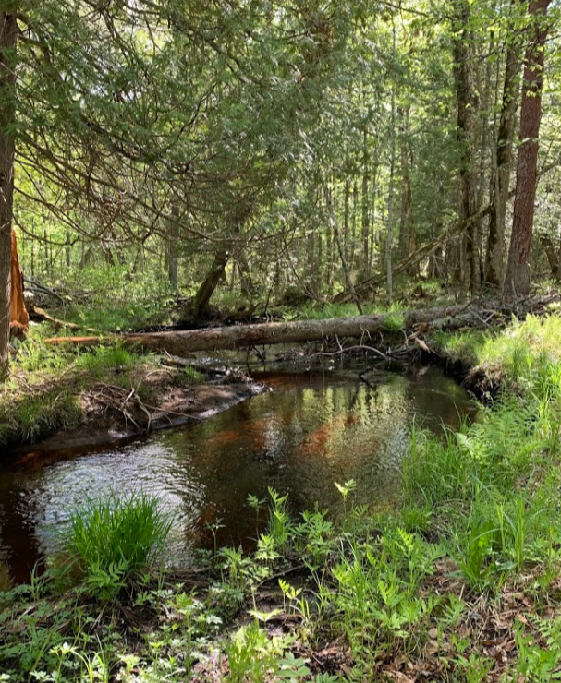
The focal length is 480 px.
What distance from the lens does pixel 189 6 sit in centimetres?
608

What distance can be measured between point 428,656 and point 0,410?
6.37 metres

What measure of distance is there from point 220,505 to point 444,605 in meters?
2.85

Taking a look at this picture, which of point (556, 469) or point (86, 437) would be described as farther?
point (86, 437)

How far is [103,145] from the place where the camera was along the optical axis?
554 centimetres

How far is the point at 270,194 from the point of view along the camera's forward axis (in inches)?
257

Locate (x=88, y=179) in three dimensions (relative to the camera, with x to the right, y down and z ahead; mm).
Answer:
(-2377, -2005, 5932)

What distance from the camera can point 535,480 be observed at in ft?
13.1

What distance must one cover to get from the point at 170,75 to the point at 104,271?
1123cm

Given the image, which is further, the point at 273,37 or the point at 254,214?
the point at 254,214

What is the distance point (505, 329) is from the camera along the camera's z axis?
375 inches

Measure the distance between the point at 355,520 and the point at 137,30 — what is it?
22.7ft

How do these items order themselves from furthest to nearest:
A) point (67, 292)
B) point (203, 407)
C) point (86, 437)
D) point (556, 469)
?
point (67, 292) > point (203, 407) > point (86, 437) > point (556, 469)

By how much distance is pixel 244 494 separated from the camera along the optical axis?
17.5ft

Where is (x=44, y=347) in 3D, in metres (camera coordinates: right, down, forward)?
(-4.23, 0.11, 8.60)

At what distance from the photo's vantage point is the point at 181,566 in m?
3.83

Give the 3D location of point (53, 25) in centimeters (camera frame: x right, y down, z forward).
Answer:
(-231, -322, 490)

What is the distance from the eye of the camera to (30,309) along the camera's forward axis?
10.3 meters

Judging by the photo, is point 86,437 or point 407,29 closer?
point 86,437

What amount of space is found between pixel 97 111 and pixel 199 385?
5.69 meters

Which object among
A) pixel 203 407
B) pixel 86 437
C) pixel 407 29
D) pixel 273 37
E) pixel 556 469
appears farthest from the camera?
pixel 407 29

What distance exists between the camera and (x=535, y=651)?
82.2 inches

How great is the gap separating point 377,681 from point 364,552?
1125mm
